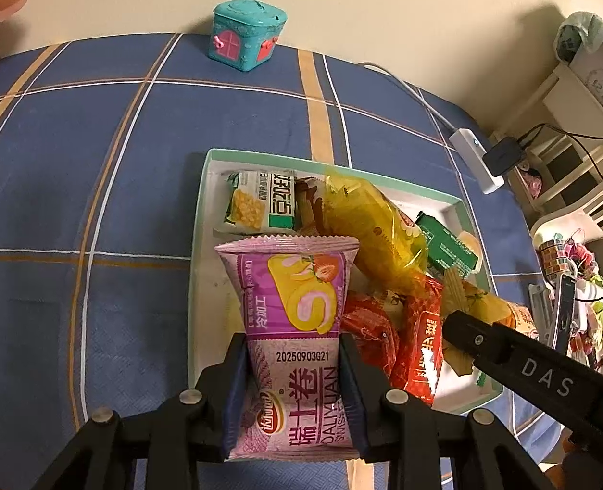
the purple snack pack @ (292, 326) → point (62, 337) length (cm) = 18.0
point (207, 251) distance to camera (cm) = 21.1
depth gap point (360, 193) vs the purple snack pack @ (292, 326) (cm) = 10.0
